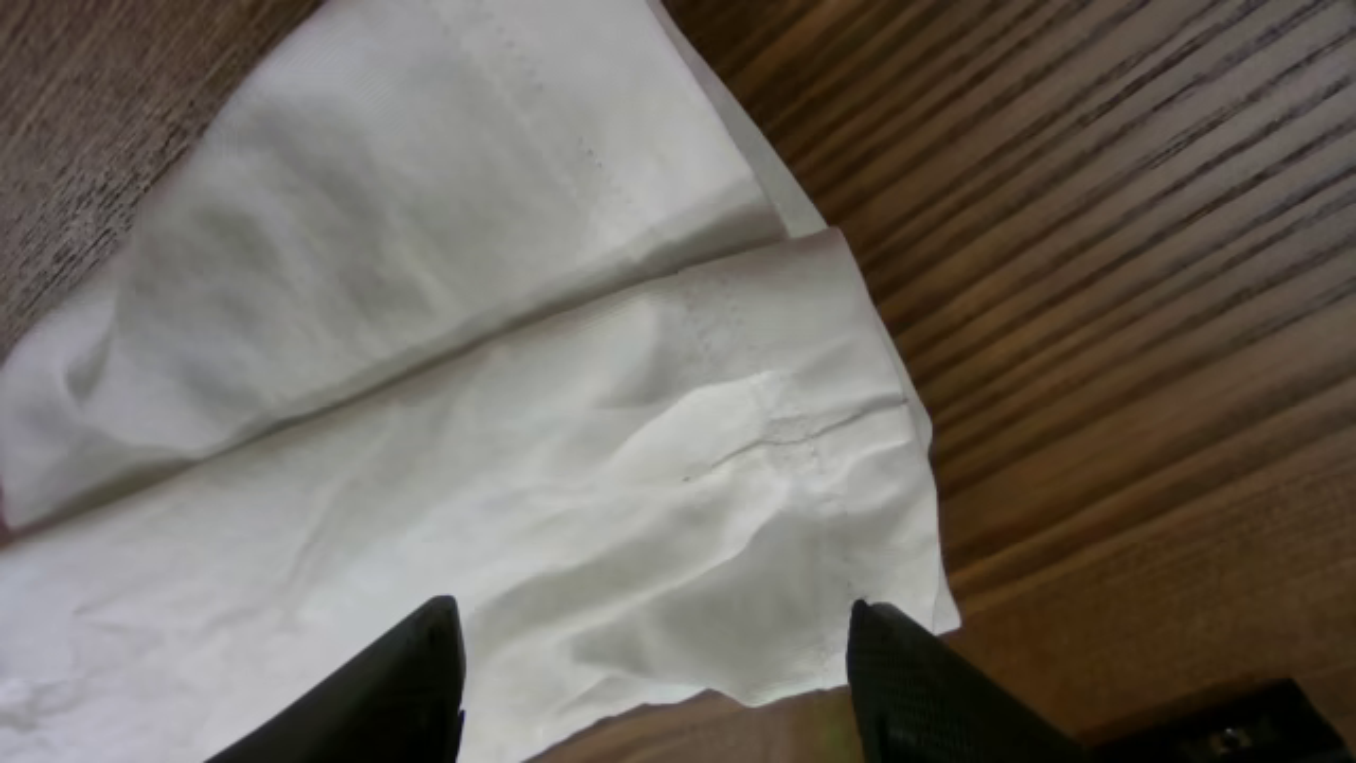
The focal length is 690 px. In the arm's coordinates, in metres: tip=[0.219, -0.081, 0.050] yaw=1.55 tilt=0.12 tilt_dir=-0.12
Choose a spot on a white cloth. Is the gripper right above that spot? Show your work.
White cloth: pixel (638, 473)
Spot straight below the gripper: (676, 415)
Offset right in the picture ≈ -0.008 m
Offset up in the picture ≈ -0.016 m
Picture right, in the arm's axes = (cos(yaw), sin(yaw)) = (cos(1.55), sin(1.55)) = (0.021, 1.000)
Picture up, in the arm's axes = (-sin(yaw), cos(yaw)) = (-1.000, 0.021)
Move = offset right × picture right + offset up × picture up = -0.008 × (0.021, 1.000) + (-0.016) × (-1.000, 0.021) = (0.016, -0.008) m
New position = tip + move = (0.219, -0.081) + (0.016, -0.008) = (0.235, -0.089) m
Length of the move = √(0.016² + (-0.008)²) = 0.018 m
Lined up (within 0.02 m)? 0.018 < 0.02, so yes
